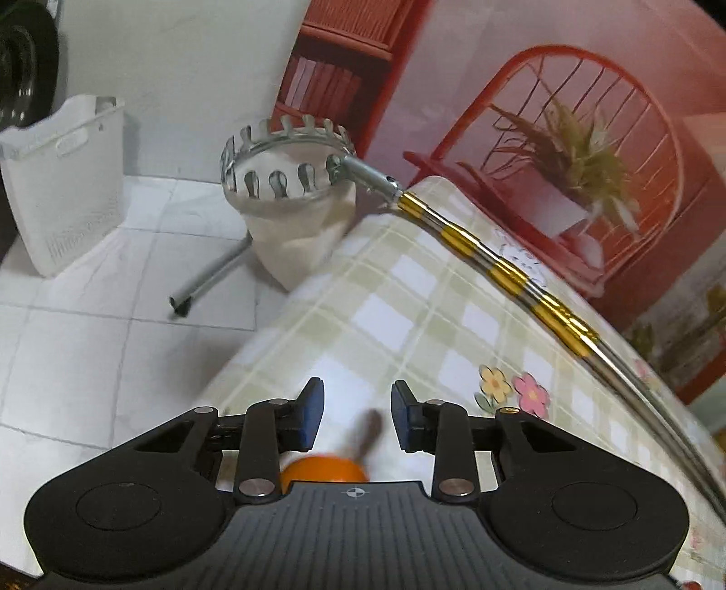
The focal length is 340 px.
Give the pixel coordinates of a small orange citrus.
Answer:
[323,469]

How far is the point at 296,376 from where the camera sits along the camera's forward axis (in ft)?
0.569

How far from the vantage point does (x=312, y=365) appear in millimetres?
181

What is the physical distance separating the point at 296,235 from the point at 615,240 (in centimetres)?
55.4

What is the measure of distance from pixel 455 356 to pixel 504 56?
0.468 meters

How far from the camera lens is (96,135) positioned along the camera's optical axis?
1.693 ft

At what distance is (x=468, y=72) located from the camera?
41.5 centimetres

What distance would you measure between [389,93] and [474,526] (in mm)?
588

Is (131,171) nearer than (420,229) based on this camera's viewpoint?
No

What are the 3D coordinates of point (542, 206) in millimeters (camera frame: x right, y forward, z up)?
(322, 506, 171)

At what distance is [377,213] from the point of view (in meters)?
0.315

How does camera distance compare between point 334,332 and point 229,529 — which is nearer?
point 229,529

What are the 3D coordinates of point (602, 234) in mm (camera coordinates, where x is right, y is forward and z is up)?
(444, 483, 127)

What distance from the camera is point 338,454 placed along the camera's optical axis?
0.508 ft

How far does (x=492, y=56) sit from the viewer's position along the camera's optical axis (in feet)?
1.255

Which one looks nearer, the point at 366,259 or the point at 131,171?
the point at 366,259

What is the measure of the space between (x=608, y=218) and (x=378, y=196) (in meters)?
0.443

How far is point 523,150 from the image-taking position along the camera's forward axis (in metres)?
0.463
